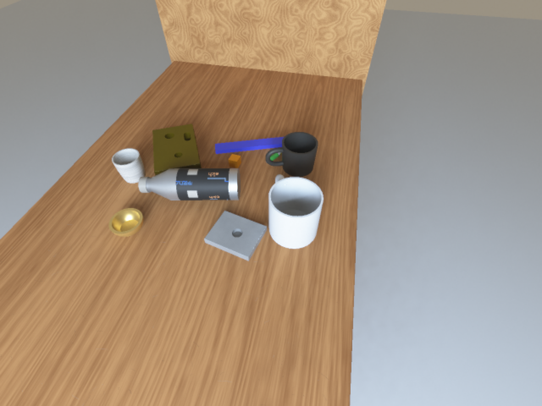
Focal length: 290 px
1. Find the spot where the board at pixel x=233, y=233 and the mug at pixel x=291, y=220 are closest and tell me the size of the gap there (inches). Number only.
0.2
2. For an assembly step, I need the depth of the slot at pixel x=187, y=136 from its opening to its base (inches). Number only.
0.6
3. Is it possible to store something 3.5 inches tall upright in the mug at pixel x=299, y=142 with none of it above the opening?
No
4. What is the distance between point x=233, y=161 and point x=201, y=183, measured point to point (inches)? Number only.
4.4
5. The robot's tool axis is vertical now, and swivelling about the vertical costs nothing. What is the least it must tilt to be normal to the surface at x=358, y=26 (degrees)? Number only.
90
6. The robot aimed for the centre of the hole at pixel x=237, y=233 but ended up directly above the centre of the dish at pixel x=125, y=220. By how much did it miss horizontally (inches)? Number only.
7.6
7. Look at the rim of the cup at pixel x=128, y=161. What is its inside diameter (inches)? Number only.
1.8
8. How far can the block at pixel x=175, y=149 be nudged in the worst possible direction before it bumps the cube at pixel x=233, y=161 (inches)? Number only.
2.3
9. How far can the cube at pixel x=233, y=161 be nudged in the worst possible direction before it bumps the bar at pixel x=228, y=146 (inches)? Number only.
1.1
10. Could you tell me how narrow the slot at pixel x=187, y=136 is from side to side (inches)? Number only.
0.6
